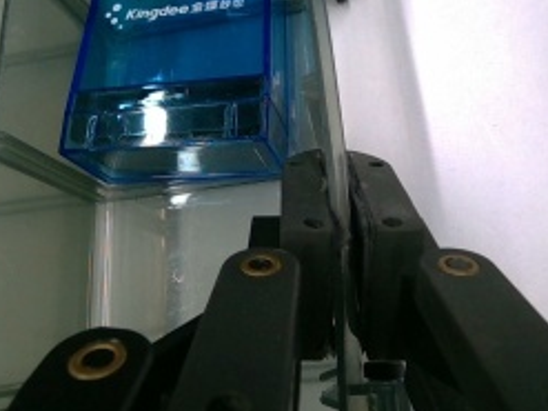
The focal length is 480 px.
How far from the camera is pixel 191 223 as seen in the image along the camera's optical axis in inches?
4.95

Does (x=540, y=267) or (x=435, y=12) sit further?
(x=435, y=12)

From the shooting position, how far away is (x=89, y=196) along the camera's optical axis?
129 mm

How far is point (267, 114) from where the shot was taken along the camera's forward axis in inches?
4.06

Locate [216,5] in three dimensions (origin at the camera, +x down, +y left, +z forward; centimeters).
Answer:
(-4.7, 1.4, 11.4)

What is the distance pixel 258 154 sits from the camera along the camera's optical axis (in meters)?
0.109

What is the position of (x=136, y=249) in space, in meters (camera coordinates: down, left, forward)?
(0.012, 0.036, 0.128)

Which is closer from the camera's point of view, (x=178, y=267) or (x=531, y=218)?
(x=531, y=218)

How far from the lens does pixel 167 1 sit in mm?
118

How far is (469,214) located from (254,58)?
60mm

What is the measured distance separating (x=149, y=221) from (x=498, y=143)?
0.089 m

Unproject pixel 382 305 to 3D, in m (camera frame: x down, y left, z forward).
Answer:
(0.016, -0.017, 0.077)

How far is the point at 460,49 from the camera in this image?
0.383 ft

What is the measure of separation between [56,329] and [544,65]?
12.9cm

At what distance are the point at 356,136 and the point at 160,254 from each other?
0.058 m

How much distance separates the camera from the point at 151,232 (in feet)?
0.421

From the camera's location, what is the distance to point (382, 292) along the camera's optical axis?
3.00 inches

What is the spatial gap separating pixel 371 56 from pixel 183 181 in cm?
5.9

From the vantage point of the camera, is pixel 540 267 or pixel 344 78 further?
pixel 344 78

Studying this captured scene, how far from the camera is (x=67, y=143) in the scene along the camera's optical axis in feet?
0.373

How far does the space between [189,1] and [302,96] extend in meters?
0.036
